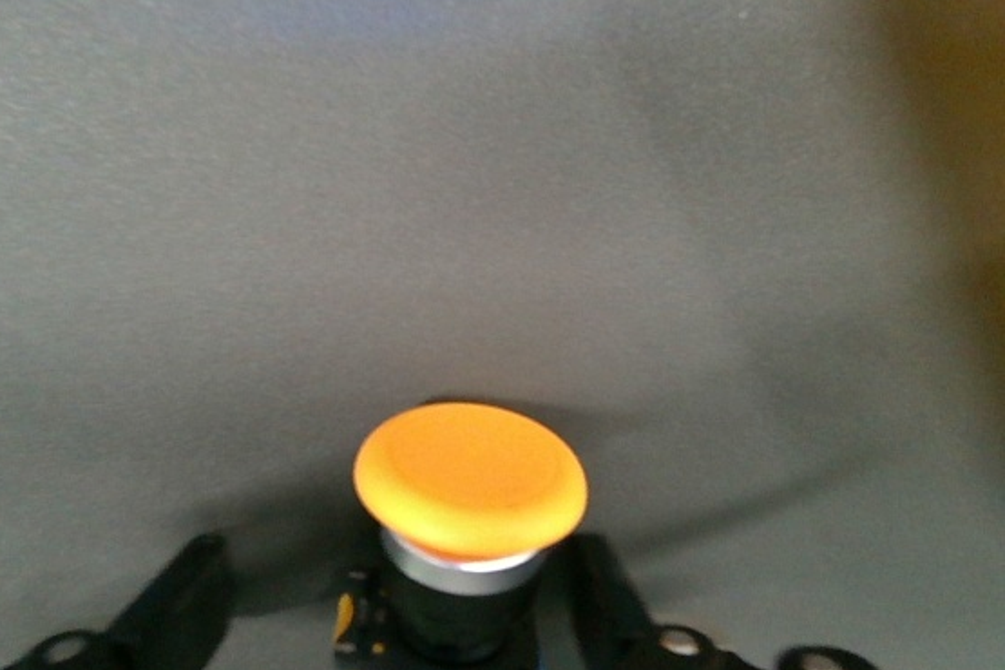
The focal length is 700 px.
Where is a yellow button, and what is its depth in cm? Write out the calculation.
Position in the image: (471, 480)
Edges: (355, 480), (585, 480)
Size in the image = 585 - 355 = 230 px
Actual size ≈ 4.0 cm
Depth = focal length * actual size / size in the image = 700 * 4.0 / 230 = 12.2 cm
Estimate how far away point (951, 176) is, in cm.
12.6
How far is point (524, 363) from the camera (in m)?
0.137
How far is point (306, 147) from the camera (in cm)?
12.4
